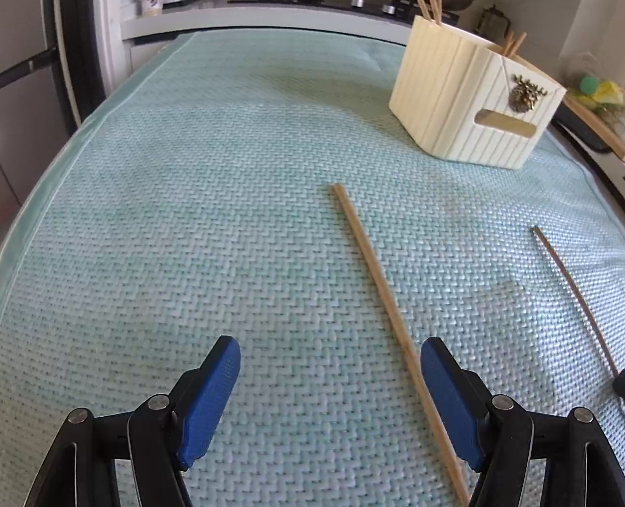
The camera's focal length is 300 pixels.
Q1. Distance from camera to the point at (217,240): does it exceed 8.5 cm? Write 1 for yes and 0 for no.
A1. 1

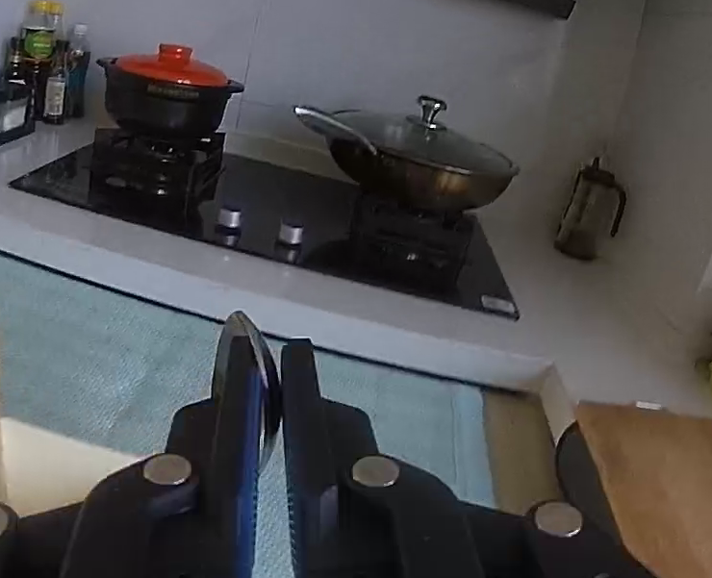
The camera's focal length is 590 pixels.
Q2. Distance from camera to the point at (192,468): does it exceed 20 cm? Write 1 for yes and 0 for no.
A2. 0

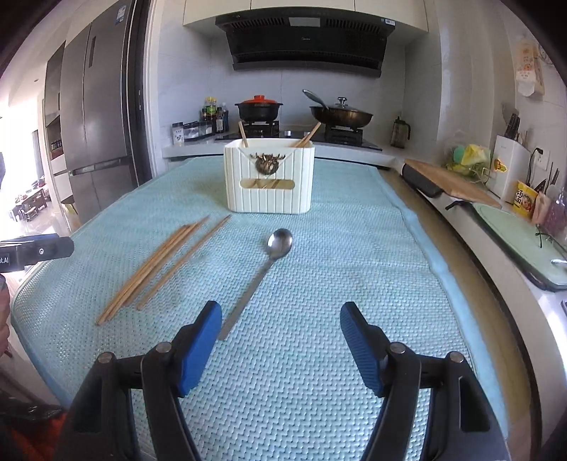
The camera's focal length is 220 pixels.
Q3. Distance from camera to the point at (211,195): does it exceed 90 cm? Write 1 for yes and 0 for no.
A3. 0

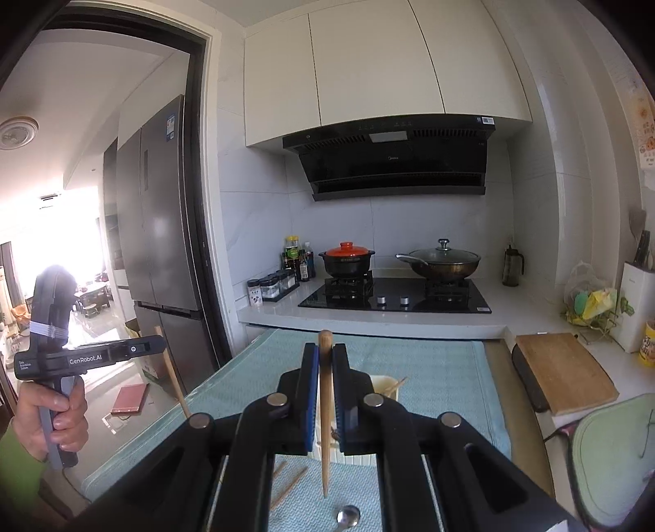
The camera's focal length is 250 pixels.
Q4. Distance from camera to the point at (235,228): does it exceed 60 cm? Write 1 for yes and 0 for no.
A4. 1

